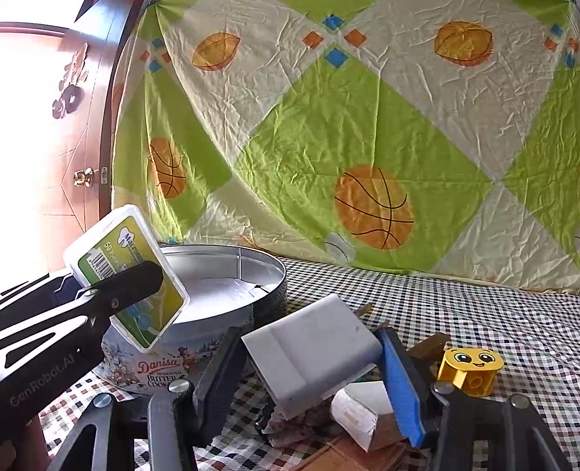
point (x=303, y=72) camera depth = 19.6in
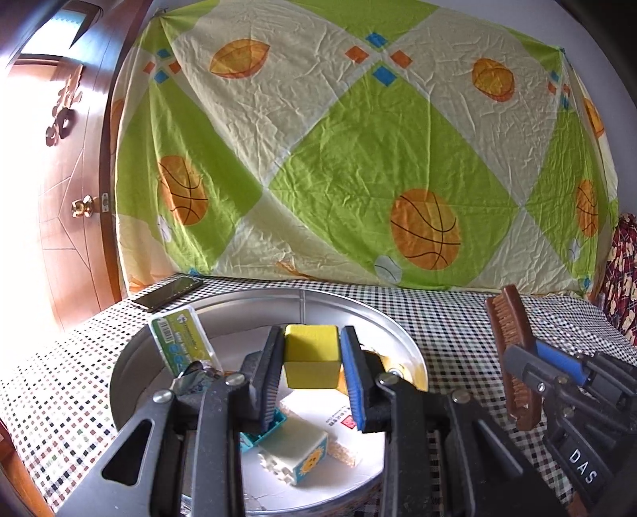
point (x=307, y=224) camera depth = 18.5in
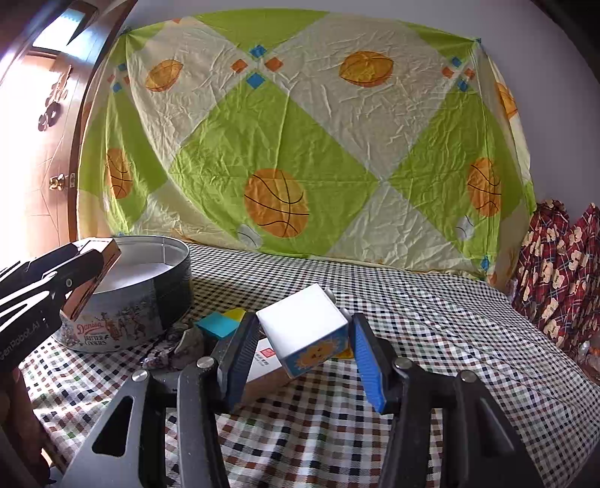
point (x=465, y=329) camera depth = 11.1in
